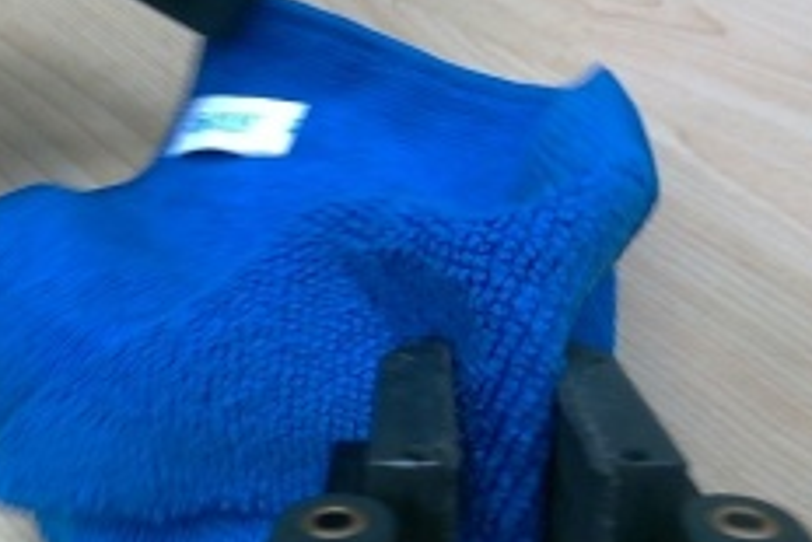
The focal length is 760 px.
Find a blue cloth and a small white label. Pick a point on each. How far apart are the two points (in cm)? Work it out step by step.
Blue cloth: at (208, 396), depth ≈ 12.6 cm
Small white label: at (232, 124), depth ≈ 21.4 cm
Difference across the image ≈ 7.4 cm
Depth difference = 21.4 - 12.6 = 8.8 cm
Straight-line distance = sqrt(difference across the image^2 + depth difference^2) = sqrt(7.4^2 + 8.8^2) = 11.5 cm
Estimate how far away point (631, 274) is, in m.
0.190
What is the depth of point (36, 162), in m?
0.236
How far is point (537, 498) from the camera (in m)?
0.089
